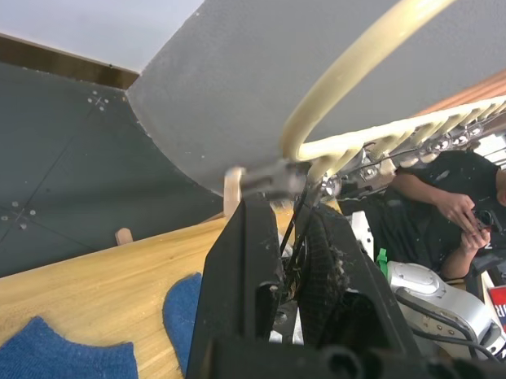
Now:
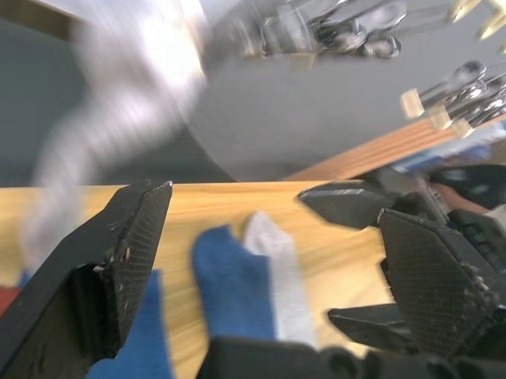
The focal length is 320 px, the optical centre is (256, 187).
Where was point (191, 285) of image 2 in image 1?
[164, 347]
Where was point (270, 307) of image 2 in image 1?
hidden
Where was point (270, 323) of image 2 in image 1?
hidden
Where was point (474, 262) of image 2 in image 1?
on the gripper
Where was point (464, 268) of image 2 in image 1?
on the gripper
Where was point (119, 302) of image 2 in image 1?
on the gripper
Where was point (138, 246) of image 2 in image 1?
on the gripper
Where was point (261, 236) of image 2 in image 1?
hidden
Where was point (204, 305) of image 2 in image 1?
[181, 366]
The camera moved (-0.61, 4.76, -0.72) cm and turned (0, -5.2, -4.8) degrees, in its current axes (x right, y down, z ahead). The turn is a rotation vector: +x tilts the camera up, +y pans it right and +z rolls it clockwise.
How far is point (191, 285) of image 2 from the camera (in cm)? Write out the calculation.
Same point in image 1: (164, 347)
Lens distortion: small
With the camera's turn undone = (164, 347) rotated by (0, 5.2, 4.8) degrees = (182, 336)
Parallax in y = 336 - 285 = 51 px
Pixels from centre = 336 - 187 = 149 px
Depth = (focal length * move down - pixels from centre * move ahead) / parallax = (320 * 4.76 - 149 * (-0.72)) / 51 = (1523.2 - (-107.28)) / 51 = 1630.48 / 51 = 32.0 cm
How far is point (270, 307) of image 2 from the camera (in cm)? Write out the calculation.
Same point in image 1: hidden, so can't triangulate
Estimated depth: about 36.0 cm
